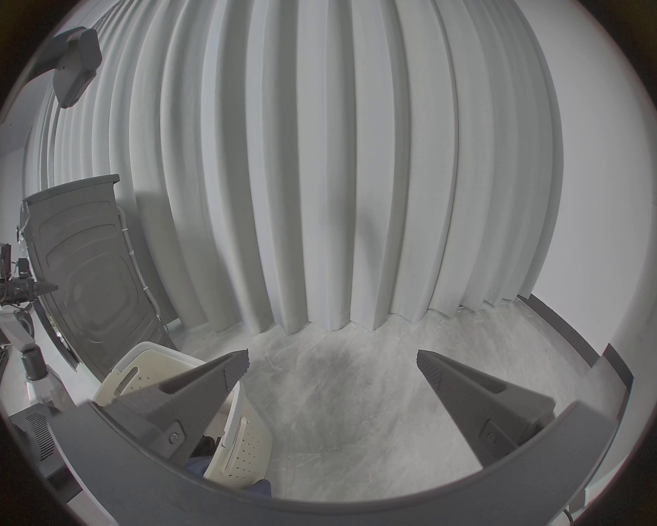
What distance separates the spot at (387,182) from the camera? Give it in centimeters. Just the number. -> 55.3
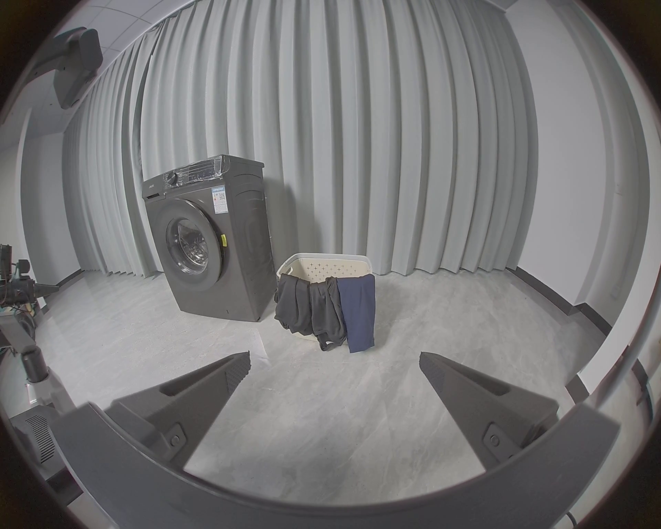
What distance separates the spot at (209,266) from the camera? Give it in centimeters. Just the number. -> 73.8
